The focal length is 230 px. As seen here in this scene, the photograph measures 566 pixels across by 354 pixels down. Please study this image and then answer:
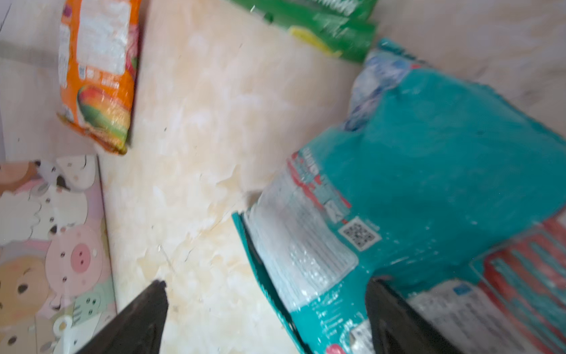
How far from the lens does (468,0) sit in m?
0.10

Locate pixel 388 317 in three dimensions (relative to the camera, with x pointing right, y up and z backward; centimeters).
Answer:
(3.6, -4.5, -8.4)

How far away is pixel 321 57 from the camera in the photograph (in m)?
0.13

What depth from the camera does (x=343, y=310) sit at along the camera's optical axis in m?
0.10

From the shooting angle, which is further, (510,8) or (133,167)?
(133,167)

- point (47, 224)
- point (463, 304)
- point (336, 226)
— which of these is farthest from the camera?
point (47, 224)

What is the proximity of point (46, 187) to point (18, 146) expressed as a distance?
0.39 m

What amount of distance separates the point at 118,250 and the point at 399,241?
0.993ft

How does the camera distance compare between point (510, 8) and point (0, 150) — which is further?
point (0, 150)

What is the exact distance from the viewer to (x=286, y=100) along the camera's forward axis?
0.14m

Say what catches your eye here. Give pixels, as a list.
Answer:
- teal packet (440, 166)

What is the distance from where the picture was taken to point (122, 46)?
0.621ft

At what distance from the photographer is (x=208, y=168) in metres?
0.18

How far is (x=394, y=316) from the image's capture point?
80 mm

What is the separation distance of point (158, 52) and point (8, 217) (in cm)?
19.2

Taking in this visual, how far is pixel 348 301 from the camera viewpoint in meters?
0.10

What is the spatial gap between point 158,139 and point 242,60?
0.375 ft

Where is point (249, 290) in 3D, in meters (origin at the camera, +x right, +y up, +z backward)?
(-0.026, -0.078, -0.171)
